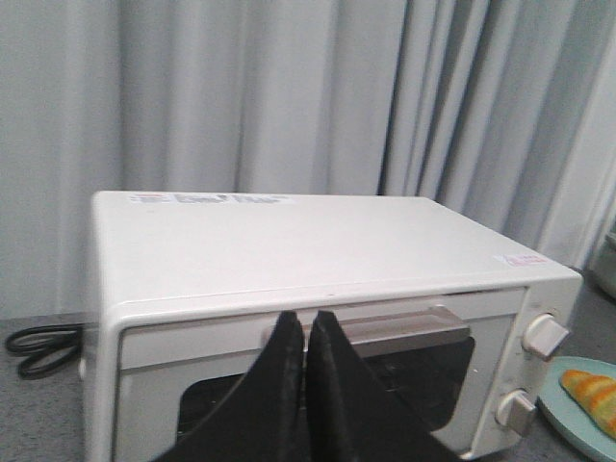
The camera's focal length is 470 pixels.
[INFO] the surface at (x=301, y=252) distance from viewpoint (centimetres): 34
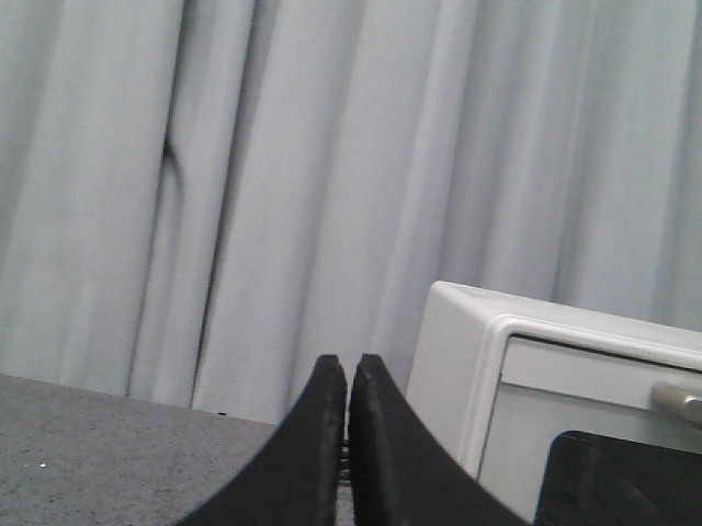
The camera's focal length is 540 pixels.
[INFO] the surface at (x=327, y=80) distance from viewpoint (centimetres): 64
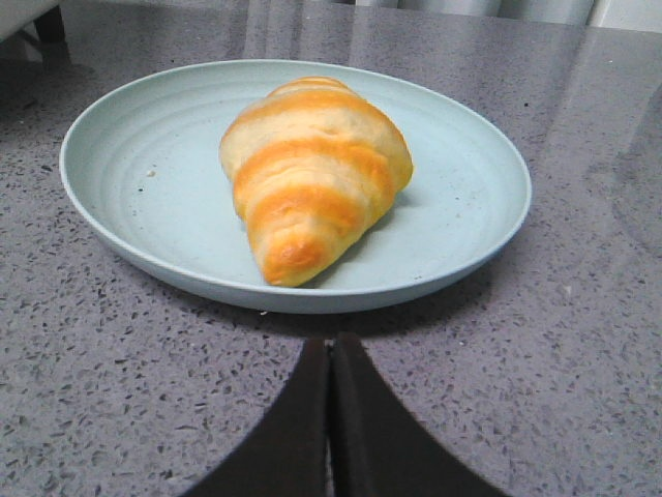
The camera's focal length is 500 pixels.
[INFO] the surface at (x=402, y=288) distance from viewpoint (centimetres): 16
